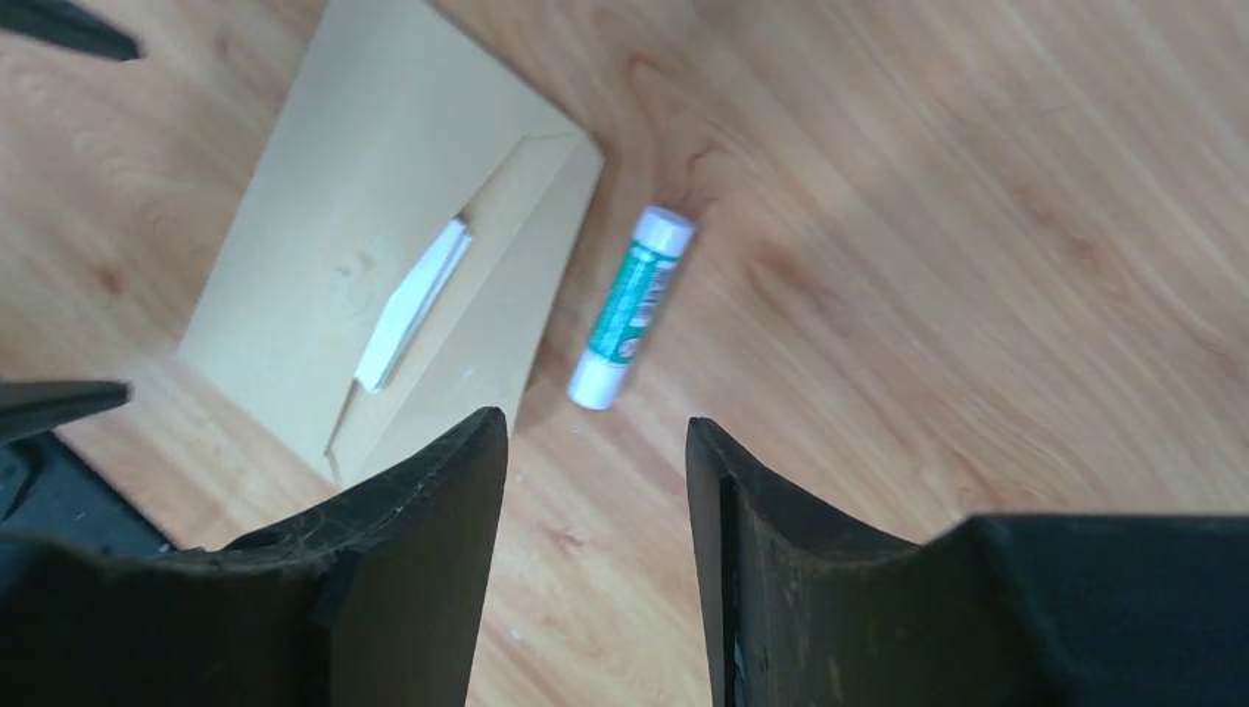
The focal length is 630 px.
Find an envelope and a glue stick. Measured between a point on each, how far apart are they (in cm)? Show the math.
Envelope: pixel (419, 140), depth ~ 25.3 cm
Glue stick: pixel (665, 229), depth ~ 22.4 cm
Difference in the image plane ~ 10.5 cm
Depth difference = 25.3 - 22.4 = 2.9 cm
Straight-line distance = sqrt(difference in the image plane**2 + depth difference**2) = sqrt(10.5**2 + 2.9**2) = 10.9 cm
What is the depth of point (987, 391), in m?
0.23
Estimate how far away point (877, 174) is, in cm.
21.9
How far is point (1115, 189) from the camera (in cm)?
20.4
